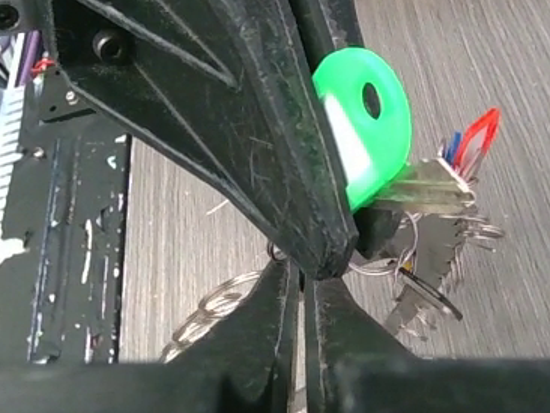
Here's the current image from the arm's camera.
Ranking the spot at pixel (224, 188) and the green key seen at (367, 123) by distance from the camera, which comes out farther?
The spot at pixel (224, 188)
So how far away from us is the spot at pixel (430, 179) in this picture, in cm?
8.7 centimeters
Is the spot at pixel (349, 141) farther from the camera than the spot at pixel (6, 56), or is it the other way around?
The spot at pixel (6, 56)
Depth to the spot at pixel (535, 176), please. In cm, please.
34.3 centimeters
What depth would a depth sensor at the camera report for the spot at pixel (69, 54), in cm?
13.1 centimeters
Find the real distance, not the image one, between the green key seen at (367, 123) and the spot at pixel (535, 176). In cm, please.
29.0 centimeters
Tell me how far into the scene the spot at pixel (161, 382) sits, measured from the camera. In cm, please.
3.9 centimeters
